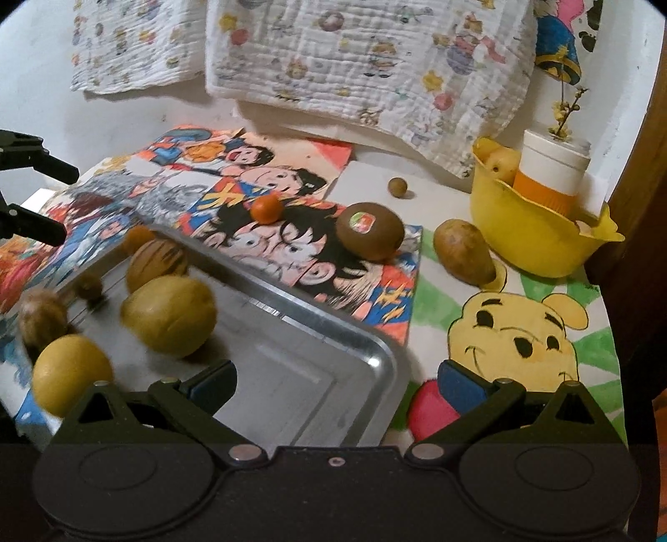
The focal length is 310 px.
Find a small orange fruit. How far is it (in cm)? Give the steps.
Pixel: (267, 207)
Edges: (250, 215), (282, 204)
Span in the image = √((282 − 250)² + (215 − 204)²) = 34 px
Real span ≈ 3.6 cm
Distance from the camera = focal length × real span ÷ span in the image = 310 × 3.6 ÷ 34 = 32.8 cm
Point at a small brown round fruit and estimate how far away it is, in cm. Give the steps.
Pixel: (369, 230)
Edges: (342, 212), (398, 249)
Span in the image = √((398 − 342)² + (249 − 212)²) = 67 px
Real span ≈ 6.3 cm
Distance from the camera = focal length × real span ÷ span in the image = 310 × 6.3 ÷ 67 = 29.1 cm
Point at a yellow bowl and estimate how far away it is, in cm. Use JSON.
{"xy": [524, 232], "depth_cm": 27.5}
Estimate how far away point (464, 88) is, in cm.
32.0
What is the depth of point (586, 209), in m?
0.29
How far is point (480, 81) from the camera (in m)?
0.30
